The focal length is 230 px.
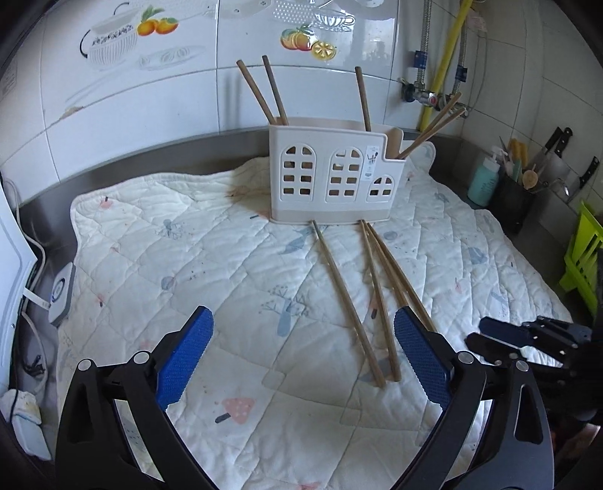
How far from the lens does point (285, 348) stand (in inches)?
7.76

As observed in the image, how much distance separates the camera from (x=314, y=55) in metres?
0.293

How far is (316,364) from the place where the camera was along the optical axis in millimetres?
187

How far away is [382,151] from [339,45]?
22.7cm

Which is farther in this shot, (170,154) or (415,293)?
(170,154)

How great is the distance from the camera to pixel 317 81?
328mm

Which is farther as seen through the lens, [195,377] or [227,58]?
[227,58]

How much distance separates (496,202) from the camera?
0.425 m

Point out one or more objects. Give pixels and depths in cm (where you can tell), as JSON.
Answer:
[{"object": "green rack", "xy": [584, 256]}, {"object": "teal bottle", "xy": [484, 181], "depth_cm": 42.5}, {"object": "quilted mat", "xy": [211, 264], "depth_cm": 26.7}, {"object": "white utensil holder", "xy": [332, 177], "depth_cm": 29.3}]

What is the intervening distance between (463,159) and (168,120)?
0.721m

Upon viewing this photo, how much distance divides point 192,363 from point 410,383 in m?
0.189

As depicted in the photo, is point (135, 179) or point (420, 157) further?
point (420, 157)

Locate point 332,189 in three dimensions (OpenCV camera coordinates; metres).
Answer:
(0.039, -0.073, 0.304)

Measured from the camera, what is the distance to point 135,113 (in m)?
0.245

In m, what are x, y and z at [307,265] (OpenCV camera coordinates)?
(0.004, 0.026, 0.276)

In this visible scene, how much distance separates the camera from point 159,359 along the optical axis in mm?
64

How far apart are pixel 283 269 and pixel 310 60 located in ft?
1.106

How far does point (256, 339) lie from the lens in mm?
202
